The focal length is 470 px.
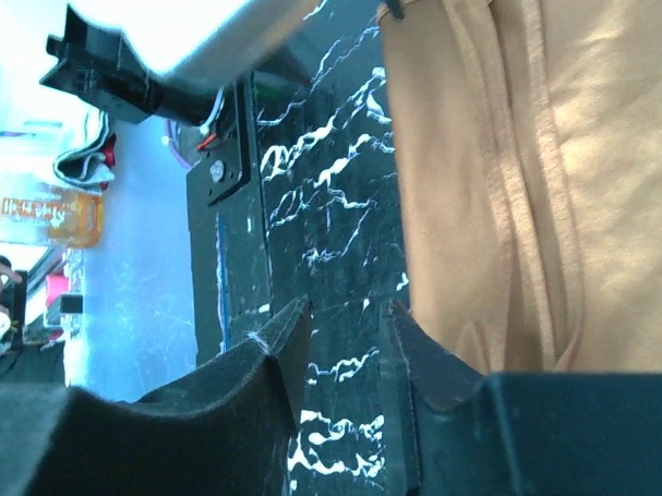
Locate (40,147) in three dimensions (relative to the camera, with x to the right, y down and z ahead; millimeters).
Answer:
(-432, -150, 737)

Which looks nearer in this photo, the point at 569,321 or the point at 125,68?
the point at 569,321

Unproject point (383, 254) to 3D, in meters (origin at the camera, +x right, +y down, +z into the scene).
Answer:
(0.032, 0.004, 0.285)

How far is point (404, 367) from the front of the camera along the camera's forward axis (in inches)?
3.60

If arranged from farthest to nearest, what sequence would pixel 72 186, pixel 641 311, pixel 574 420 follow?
pixel 72 186 > pixel 641 311 > pixel 574 420

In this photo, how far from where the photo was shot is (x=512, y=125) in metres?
0.226

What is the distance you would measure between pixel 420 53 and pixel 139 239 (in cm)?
44.3

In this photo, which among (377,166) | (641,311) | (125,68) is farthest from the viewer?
(125,68)

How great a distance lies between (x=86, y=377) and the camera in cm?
70.3

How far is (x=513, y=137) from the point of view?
0.736ft

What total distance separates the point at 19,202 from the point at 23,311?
383 millimetres

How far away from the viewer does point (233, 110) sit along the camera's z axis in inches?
17.31

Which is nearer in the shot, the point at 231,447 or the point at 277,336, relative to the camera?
the point at 231,447

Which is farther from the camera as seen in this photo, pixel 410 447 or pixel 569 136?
pixel 569 136

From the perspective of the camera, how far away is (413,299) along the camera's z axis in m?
0.259

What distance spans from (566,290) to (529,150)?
68mm

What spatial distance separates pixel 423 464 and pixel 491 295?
0.555ft

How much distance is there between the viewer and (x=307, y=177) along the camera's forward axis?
1.154ft

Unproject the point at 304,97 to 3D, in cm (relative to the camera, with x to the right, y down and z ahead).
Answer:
(-1.9, -11.5, 36.4)

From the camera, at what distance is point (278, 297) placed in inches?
14.31

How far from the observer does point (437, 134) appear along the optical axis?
0.260 metres

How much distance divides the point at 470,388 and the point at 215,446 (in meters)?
0.040

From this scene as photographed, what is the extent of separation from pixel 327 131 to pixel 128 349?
0.405 metres
